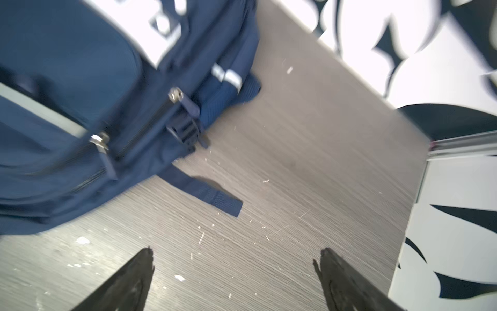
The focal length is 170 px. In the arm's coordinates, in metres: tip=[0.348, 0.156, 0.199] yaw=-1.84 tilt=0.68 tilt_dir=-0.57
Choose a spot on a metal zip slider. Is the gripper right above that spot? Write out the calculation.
Metal zip slider: pixel (101, 139)
Spot straight below the gripper: (210, 212)
Error right in the picture ~ -0.130 m
Error up in the picture ~ 0.087 m
Picture right, in the arm's axes = (cos(yaw), sin(yaw)) = (cos(-1.84), sin(-1.84)) = (-0.266, -0.964)
Picture up, in the arm's axes = (-sin(yaw), cos(yaw)) = (0.964, -0.266)
Move = error right * picture right + error up * picture up = -0.130 * (-0.266, -0.964) + 0.087 * (0.964, -0.266) = (0.118, 0.102) m
Target = tip + move = (0.348, 0.156) + (0.118, 0.102) = (0.466, 0.258) m
Distance to move = sqrt(0.118**2 + 0.102**2) = 0.156 m
Lined up (within 0.02 m)? 0.156 >= 0.02, so no
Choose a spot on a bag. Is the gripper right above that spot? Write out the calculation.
Bag: pixel (121, 76)
Spot straight below the gripper: (210, 212)
Error right in the picture ~ -0.117 m
Error up in the picture ~ 0.165 m
Picture right, in the arm's axes = (cos(yaw), sin(yaw)) = (cos(-1.84), sin(-1.84)) = (-0.266, -0.964)
Picture up, in the arm's axes = (-sin(yaw), cos(yaw)) = (0.964, -0.266)
Move = error right * picture right + error up * picture up = -0.117 * (-0.266, -0.964) + 0.165 * (0.964, -0.266) = (0.190, 0.069) m
Target = tip + move = (0.348, 0.156) + (0.190, 0.069) = (0.538, 0.225) m
Distance to move = sqrt(0.190**2 + 0.069**2) = 0.202 m
Lined up (within 0.02 m)? 0.202 >= 0.02, so no
